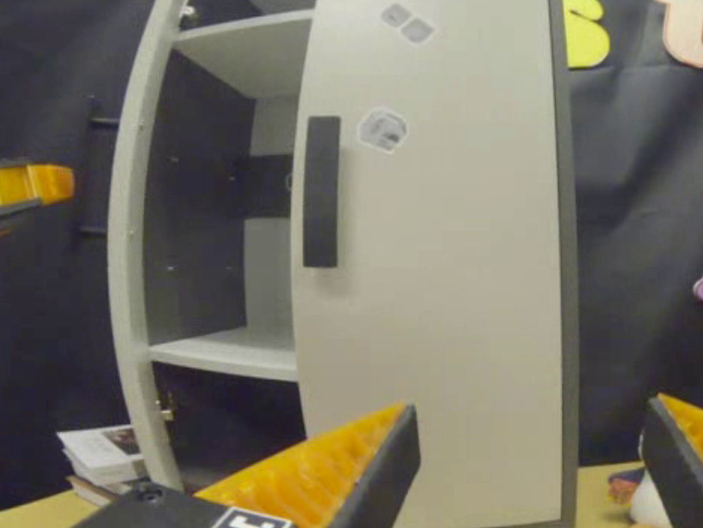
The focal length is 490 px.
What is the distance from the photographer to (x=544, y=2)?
1.346ft

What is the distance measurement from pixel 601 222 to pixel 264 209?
2.234 feet

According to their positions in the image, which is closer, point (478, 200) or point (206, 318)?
point (478, 200)

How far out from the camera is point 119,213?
0.535m

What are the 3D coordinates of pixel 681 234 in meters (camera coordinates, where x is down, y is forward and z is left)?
(-0.059, 0.830, -0.682)

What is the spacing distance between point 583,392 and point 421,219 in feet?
2.421

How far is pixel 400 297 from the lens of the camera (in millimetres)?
462

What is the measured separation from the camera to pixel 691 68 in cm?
78.6

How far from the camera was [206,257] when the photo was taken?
2.425 feet

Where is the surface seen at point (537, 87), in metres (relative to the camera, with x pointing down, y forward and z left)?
(-0.198, 0.416, -0.175)

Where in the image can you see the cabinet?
(260, 57)

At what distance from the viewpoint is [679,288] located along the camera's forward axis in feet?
2.746

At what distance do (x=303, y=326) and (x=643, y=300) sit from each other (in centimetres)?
75.7

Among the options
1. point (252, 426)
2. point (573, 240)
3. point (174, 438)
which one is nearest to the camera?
point (573, 240)

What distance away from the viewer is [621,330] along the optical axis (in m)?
0.894

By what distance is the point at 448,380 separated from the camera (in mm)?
456

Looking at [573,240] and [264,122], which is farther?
[264,122]

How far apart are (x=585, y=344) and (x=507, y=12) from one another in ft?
2.587
